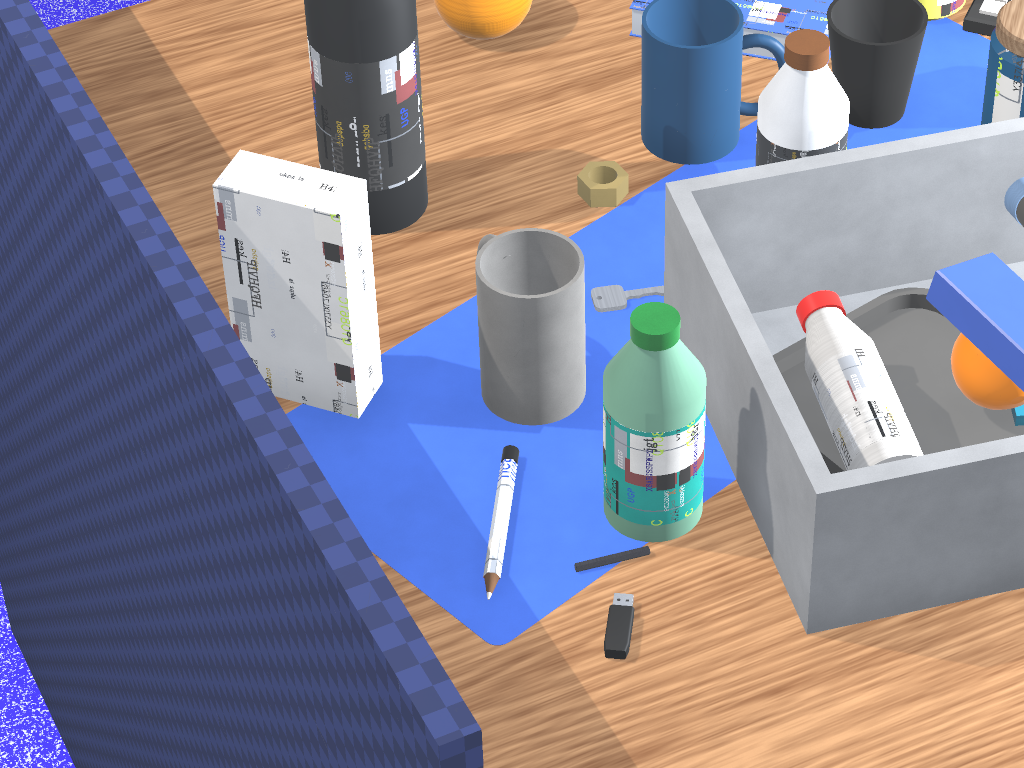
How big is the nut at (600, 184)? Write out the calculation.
Physical span: about 3.7 cm
Opposite edges: (577, 184), (628, 184)
Apparent span = 628 - 577 = 51 px
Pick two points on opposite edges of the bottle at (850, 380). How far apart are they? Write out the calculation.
Physical span: about 4.6 cm
Opposite edges: (816, 395), (884, 366)
Apparent span = sqrt((884 - 816)^2 + (395 - 366)^2) = 74 px
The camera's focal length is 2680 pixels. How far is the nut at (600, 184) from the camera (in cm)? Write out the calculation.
Depth = focal length * physical span / apparent span = 2680 * 3.7 / 51 = 194.4 cm
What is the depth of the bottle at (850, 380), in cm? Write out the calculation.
Depth = focal length * physical span / apparent span = 2680 * 4.6 / 74 = 166.6 cm
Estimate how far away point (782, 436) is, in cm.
159.3
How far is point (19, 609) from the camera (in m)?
2.407
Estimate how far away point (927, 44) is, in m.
2.068
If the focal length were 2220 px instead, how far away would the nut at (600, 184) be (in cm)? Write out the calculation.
Depth = focal length * physical span / apparent span = 2220 * 3.7 / 51 = 161.1 cm
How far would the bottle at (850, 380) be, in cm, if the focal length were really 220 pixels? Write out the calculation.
Depth = focal length * physical span / apparent span = 220 * 4.6 / 74 = 13.7 cm
